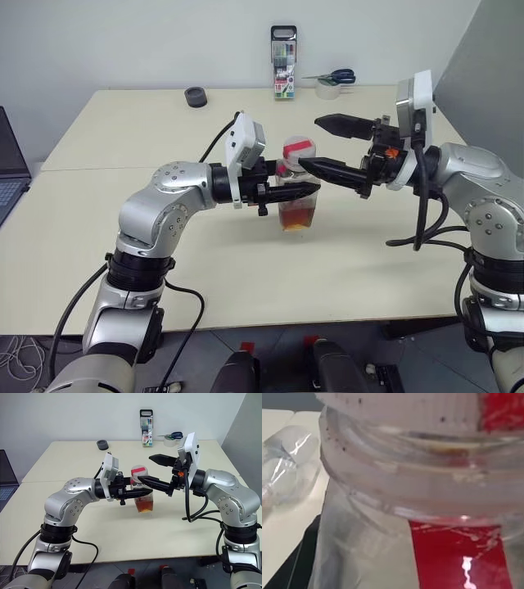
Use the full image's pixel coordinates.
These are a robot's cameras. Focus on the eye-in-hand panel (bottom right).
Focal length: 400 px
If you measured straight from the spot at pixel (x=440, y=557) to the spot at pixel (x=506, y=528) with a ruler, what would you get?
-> 1.2 cm.
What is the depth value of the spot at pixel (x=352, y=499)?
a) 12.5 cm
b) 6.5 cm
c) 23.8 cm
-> b
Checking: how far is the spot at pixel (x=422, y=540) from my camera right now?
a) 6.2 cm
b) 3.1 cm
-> a
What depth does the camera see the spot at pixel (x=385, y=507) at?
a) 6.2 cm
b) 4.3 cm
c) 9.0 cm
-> a
